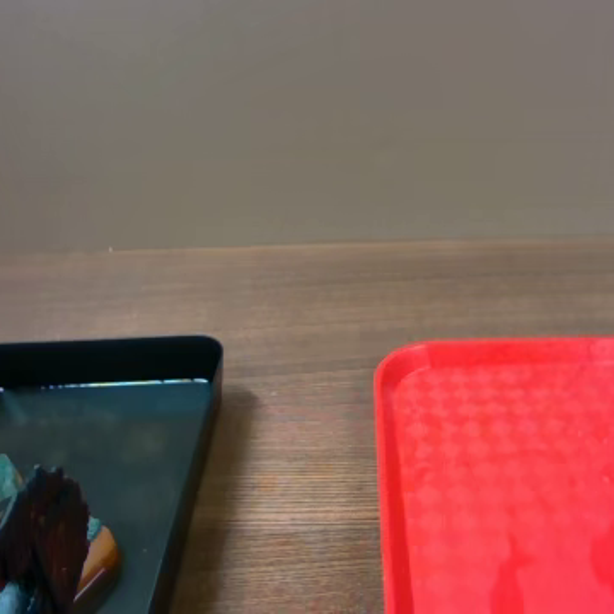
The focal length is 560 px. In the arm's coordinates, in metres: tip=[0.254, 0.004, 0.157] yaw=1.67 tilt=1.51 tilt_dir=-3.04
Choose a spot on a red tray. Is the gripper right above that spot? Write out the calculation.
Red tray: pixel (527, 425)
Spot straight below the gripper: below the picture
Error right in the picture ≈ 0.105 m
Error up in the picture ≈ 0.205 m
Picture right, in the arm's axes = (cos(yaw), sin(yaw)) = (cos(1.67), sin(1.67)) = (-0.099, 0.995)
Picture up, in the arm's axes = (-sin(yaw), cos(yaw)) = (-0.995, -0.099)
Move = error right × picture right + error up × picture up = 0.105 × (-0.099, 0.995) + 0.205 × (-0.995, -0.099) = (-0.214, 0.084) m
Target = tip + move = (0.254, 0.004) + (-0.214, 0.084) = (0.040, 0.088) m
Distance to move = √((-0.214)² + 0.084²) = 0.230 m
Lined up (within 0.02 m)? 0.230 ≥ 0.02, so no
